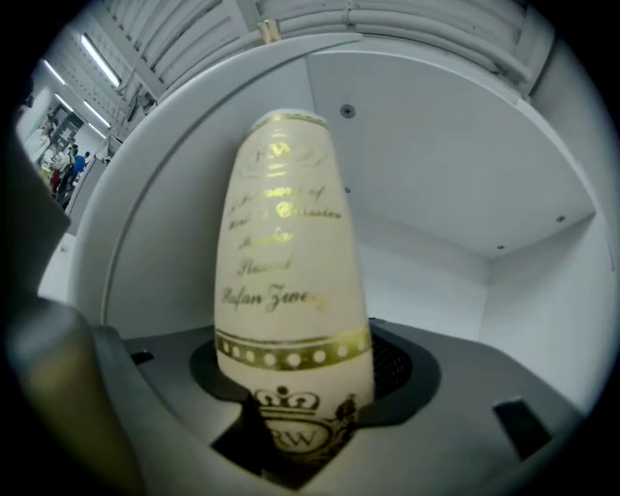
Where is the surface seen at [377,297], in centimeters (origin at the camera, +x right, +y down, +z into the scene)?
(10.9, 8.4, 22.2)

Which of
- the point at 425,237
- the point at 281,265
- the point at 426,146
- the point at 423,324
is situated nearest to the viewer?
the point at 281,265

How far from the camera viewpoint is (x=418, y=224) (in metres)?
0.22

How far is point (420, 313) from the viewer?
0.20m

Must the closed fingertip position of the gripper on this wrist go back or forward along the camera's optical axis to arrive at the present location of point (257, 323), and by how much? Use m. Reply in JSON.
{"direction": "back", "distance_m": 0.061}

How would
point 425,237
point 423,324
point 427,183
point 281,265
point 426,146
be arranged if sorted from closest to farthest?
point 281,265
point 426,146
point 427,183
point 423,324
point 425,237

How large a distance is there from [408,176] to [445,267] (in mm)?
183

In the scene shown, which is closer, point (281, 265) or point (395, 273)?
point (281, 265)

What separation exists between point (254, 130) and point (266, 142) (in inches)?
0.73

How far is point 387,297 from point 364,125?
24.1 cm

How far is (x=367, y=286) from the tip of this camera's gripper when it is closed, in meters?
0.16

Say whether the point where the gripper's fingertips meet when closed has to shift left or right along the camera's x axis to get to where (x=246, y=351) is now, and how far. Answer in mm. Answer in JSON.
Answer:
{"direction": "left", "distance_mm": 17}

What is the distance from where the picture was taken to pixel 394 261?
23.0cm

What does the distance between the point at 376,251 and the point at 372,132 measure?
180 millimetres

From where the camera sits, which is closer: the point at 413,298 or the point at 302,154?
the point at 302,154

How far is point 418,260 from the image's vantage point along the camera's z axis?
22.3 centimetres

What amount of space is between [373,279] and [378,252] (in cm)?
4.7

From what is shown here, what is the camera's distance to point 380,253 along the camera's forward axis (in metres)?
0.24

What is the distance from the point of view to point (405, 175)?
0.15 meters

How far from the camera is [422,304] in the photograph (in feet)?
0.66

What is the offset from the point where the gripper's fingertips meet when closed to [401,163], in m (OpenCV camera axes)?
(0.112, -0.150, 0.034)

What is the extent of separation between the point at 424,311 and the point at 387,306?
69 millimetres

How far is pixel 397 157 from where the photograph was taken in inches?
5.38

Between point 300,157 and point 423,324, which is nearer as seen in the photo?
point 300,157

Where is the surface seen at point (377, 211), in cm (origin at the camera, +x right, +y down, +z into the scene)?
(11.7, -6.2, 24.2)

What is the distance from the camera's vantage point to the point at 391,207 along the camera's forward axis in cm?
21.9

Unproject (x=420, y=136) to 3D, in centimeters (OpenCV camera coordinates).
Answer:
(10.7, -10.8, 10.2)
